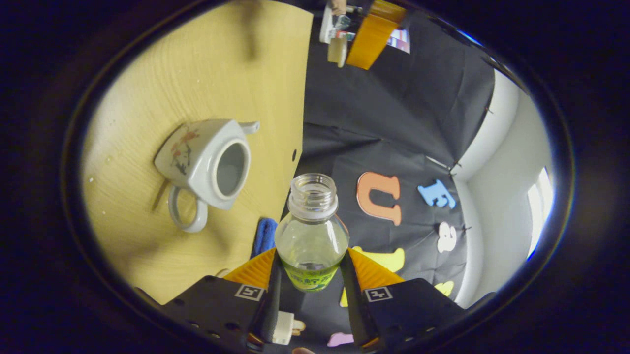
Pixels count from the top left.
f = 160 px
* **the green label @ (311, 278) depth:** 111 mm
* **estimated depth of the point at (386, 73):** 701 mm
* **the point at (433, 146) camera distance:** 1127 mm
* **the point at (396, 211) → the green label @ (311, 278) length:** 892 mm
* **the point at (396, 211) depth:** 849 mm
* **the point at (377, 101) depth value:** 834 mm
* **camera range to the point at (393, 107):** 857 mm
